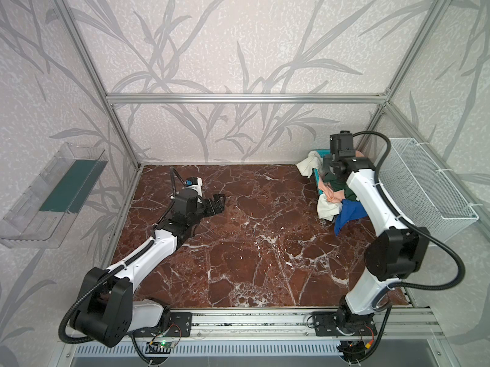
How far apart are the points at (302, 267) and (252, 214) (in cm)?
30.5
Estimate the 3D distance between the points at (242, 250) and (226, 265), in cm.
8.7
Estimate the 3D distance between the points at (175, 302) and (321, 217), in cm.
66.3
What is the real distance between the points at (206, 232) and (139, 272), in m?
0.506
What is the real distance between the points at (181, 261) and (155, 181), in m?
0.469
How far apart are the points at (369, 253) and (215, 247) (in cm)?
58.2
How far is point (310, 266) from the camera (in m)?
0.884
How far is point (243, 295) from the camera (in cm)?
81.4
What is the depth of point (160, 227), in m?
0.613
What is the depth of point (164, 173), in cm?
120.7
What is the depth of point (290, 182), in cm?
117.0
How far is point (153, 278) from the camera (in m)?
0.859
